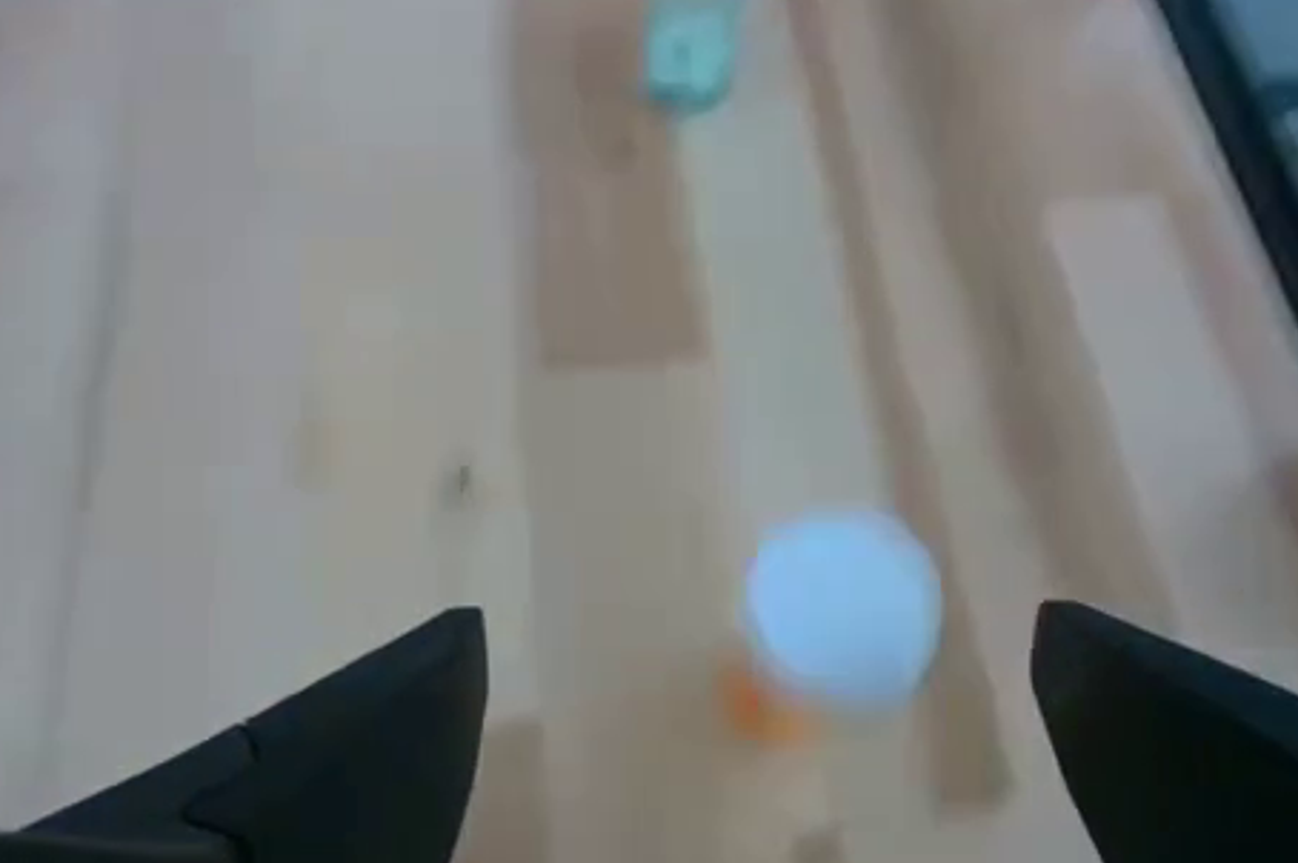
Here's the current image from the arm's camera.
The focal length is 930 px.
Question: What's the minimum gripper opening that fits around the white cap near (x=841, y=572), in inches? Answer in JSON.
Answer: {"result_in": 1.0}

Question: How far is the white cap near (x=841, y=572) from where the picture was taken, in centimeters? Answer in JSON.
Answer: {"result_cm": 12.2}

